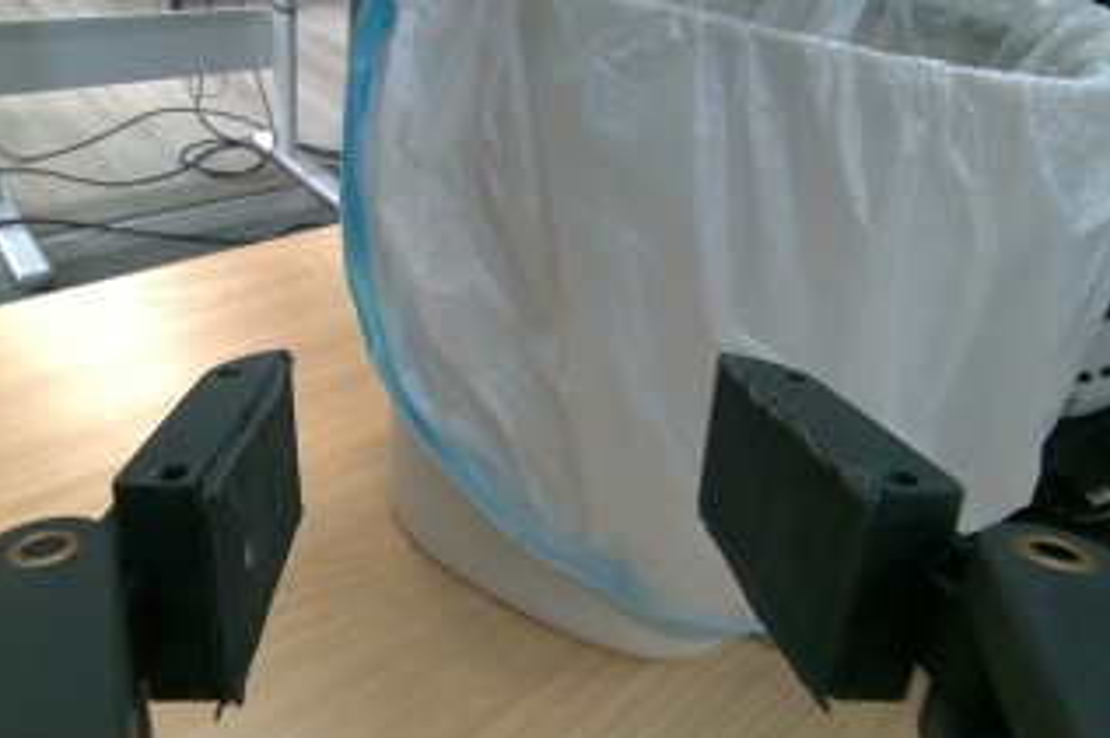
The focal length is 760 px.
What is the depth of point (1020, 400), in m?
0.191
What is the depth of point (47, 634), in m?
0.062
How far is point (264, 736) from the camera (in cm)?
27.8
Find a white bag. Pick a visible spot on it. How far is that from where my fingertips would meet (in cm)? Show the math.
Where the fingertips would meet: at (522, 433), depth ~ 11.2 cm
White bag: at (765, 264), depth ~ 18.0 cm
Forward = object depth - fingertip depth = 18.0 - 11.2 = 6.8 cm
Right of the fingertips ~ 6.4 cm
Down from the fingertips ~ -3.9 cm
Total distance = sqrt(forward**2 + right**2 + down**2) = sqrt(6.8**2 + 6.4**2 + (-3.9)**2) = 10.1 cm
